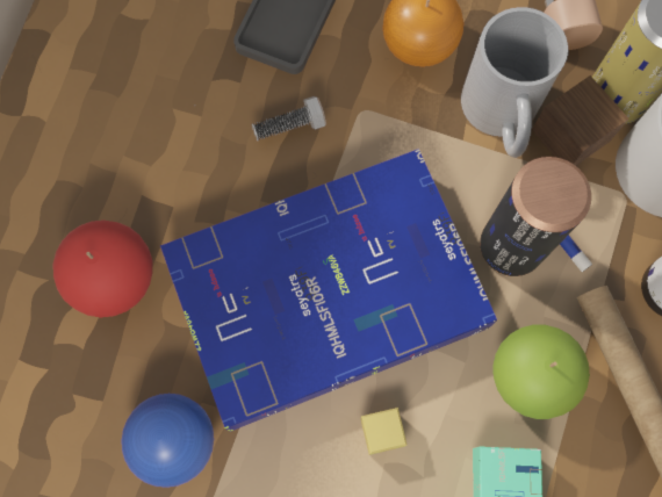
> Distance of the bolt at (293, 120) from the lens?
28 inches
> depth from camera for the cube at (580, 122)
27 inches
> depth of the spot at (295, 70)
29 inches
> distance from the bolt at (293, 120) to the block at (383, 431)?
10 inches
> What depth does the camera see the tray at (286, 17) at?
30 inches
